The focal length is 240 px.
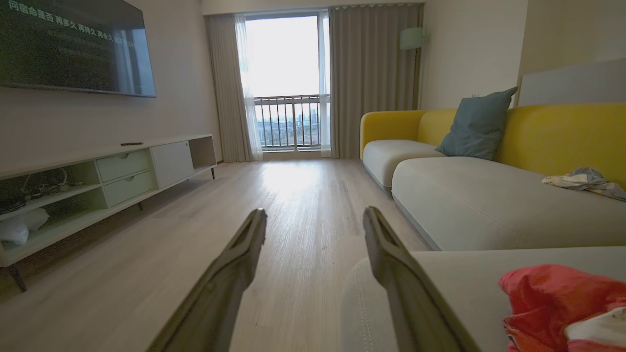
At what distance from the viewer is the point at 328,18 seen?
3292mm

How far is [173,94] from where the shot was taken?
254.5cm

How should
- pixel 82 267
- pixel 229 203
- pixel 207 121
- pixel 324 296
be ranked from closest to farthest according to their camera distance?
1. pixel 324 296
2. pixel 82 267
3. pixel 229 203
4. pixel 207 121

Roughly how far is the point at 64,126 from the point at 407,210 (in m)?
2.101

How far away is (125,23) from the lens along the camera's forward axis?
1818 mm

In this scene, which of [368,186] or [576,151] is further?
[368,186]

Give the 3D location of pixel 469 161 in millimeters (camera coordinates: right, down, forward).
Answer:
(862, -89, 1321)

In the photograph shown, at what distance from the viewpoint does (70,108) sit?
1458 millimetres

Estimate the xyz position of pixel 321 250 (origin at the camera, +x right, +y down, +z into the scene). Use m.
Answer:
(0.047, 0.365, 1.210)

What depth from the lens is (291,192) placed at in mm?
2119

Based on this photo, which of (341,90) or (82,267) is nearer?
(82,267)

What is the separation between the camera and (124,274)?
1.085m

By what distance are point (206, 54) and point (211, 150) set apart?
1.617 m

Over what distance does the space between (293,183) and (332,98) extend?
1.748 metres

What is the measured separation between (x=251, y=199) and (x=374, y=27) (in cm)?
293.4

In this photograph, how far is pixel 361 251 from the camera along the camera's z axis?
118.5cm

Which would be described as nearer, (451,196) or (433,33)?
(451,196)

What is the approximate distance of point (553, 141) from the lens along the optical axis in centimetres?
106.2

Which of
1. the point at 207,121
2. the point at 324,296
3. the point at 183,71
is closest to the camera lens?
the point at 324,296

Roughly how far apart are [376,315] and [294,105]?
3.643 m

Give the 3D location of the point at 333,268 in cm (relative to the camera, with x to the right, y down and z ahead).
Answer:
(9.5, 39.9, 106.7)

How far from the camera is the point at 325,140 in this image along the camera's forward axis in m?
3.779

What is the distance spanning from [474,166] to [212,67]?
351.1cm
